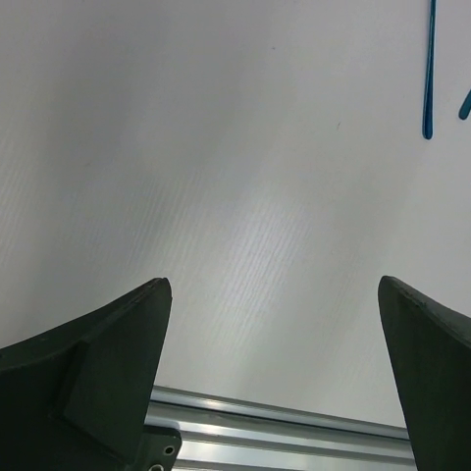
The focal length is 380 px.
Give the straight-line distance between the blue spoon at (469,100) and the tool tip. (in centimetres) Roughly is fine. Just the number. 35
